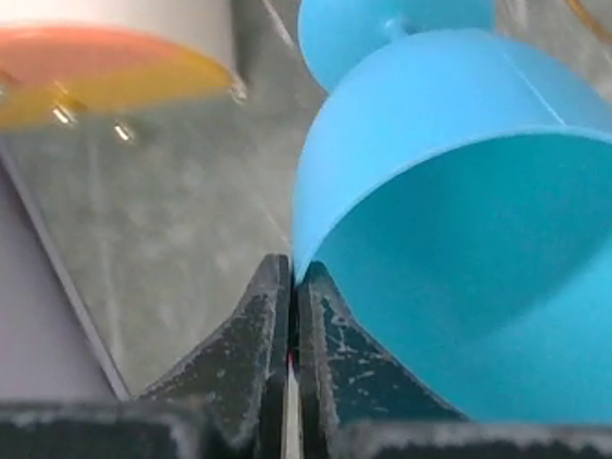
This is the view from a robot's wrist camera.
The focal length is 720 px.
- which nearer the spot at pixel <530, 169> vs the spot at pixel <293, 151>: The spot at pixel <530, 169>.
- lens-to-spot at pixel <513, 89> distance: 12.6 centimetres.
- the spot at pixel <96, 57> distance to camera: 41.2 centimetres.
- farther item, the spot at pixel <541, 364> vs the spot at pixel <83, 265>: The spot at pixel <83, 265>.
- estimated depth of the spot at pixel <37, 243>: 69.1 centimetres.
